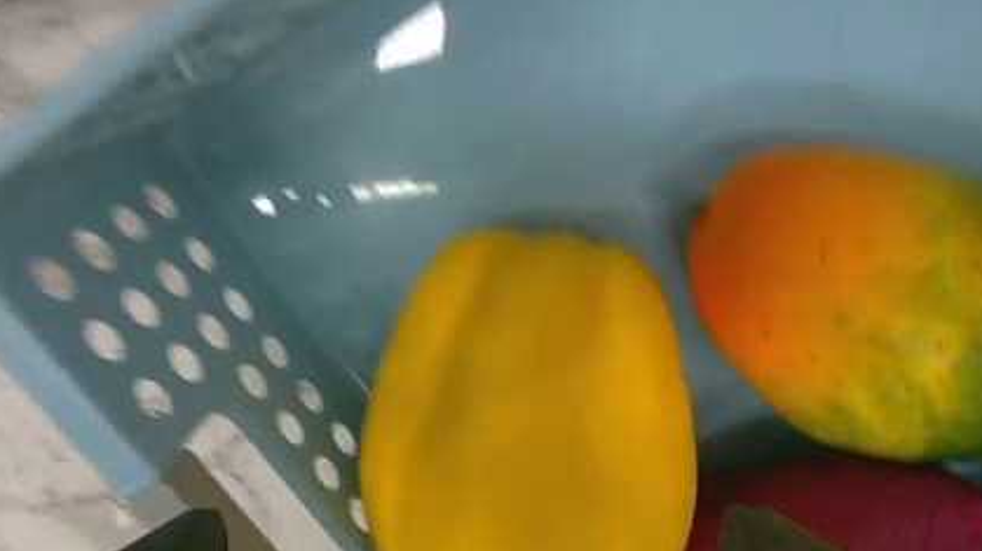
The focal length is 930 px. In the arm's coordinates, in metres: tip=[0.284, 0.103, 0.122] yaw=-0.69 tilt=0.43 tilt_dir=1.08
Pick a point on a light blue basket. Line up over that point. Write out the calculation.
Light blue basket: pixel (488, 31)
Going straight down, the gripper lands at: (503, 374)
Error right in the image ≈ -0.007 m
Error up in the image ≈ 0.067 m
Image right, in the arm's axes = (cos(yaw), sin(yaw)) = (cos(-0.69), sin(-0.69)) = (0.771, -0.637)
Image up, in the arm's axes = (-sin(yaw), cos(yaw)) = (0.637, 0.771)
Move = error right * image right + error up * image up = -0.007 * (0.771, -0.637) + 0.067 * (0.637, 0.771) = (0.037, 0.056) m
New position = tip + move = (0.284, 0.103) + (0.037, 0.056) = (0.321, 0.159) m
Length of the move = sqrt(0.037^2 + 0.056^2) = 0.067 m
Lined up to begin with (within 0.02 m)? 0.067 >= 0.02, so no
